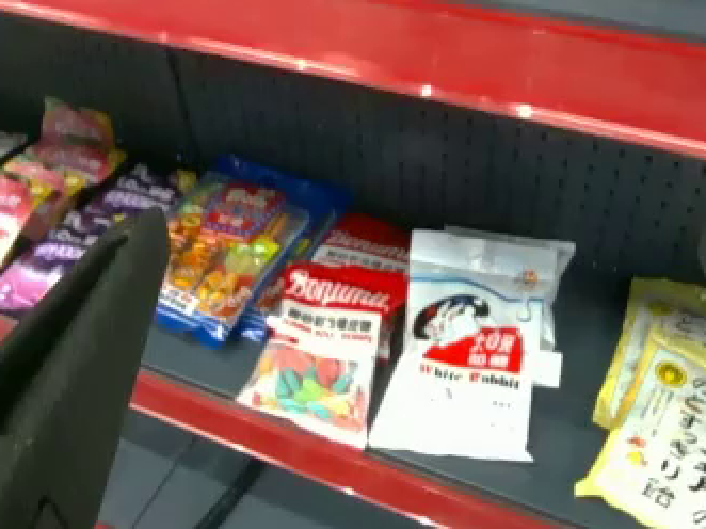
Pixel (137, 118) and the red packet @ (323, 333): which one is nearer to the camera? The red packet @ (323, 333)
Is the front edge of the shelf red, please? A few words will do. Yes, it is red.
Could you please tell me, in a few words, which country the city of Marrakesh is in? It is in Morocco.
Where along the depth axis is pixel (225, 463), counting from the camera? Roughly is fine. Approximately 41 in
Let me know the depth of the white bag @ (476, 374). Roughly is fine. Approximately 24 in
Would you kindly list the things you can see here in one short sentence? I can see several colourful snack and candy packets on a shelf with a dark perforated back panel, and part of a dark gripper.
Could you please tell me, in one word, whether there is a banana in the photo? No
